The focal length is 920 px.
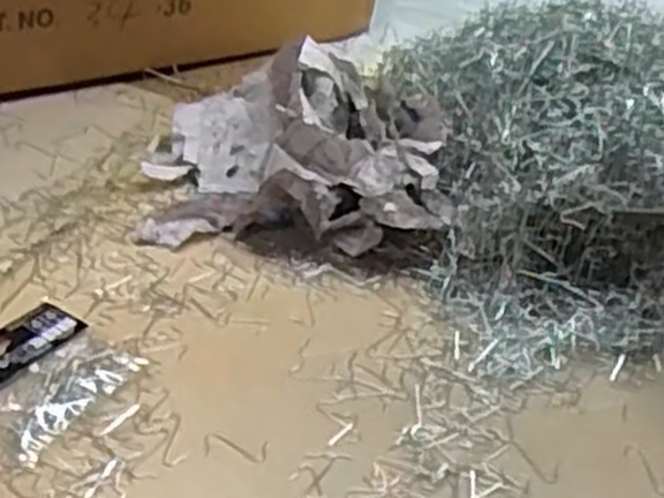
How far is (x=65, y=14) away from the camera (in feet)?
2.450

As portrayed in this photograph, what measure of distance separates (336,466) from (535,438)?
117 millimetres

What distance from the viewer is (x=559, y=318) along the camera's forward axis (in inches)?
22.98

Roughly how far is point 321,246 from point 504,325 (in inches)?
5.53

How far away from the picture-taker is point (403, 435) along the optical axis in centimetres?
51.0

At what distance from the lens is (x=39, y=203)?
66.3cm

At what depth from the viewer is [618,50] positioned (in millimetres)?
594

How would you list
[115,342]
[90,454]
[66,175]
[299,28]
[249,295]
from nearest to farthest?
[90,454]
[115,342]
[249,295]
[66,175]
[299,28]

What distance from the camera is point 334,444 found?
0.501m

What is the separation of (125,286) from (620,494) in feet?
1.055

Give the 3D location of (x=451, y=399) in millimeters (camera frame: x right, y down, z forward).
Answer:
(70, 87, 538)

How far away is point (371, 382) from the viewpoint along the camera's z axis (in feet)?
1.783

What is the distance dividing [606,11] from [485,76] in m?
0.088

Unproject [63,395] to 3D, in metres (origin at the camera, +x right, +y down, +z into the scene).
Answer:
(-0.147, 0.080, 0.501)

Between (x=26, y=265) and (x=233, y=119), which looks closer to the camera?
(x=26, y=265)

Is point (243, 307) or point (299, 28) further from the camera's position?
point (299, 28)

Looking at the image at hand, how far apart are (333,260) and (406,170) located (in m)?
0.079

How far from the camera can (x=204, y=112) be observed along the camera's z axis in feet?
2.360

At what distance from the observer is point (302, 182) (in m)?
0.625

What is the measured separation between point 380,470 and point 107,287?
21.9 cm

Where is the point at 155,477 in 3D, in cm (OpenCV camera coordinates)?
(-9.1, 11.8, 47.3)

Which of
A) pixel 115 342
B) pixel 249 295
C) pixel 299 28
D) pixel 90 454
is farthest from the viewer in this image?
pixel 299 28
